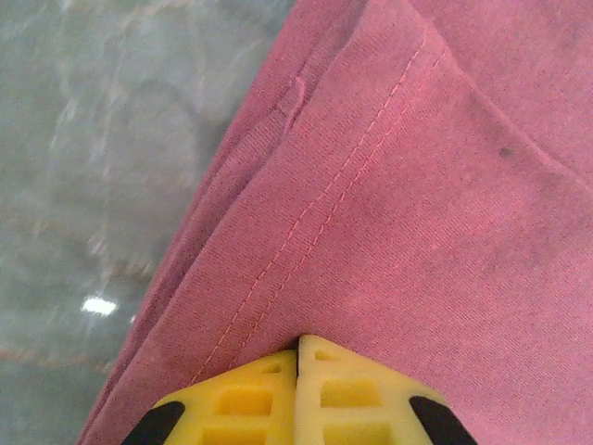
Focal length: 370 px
Prompt: So how far away from us is pixel [537, 96] in this picture? Answer in mm.
Response: 88

Prompt: what is distance of pixel [216, 142] to the camera
Answer in mm.
Response: 82

Prompt: For the log: distance between pixel [537, 96] and pixel [540, 240]? Answer in mm.
Response: 37

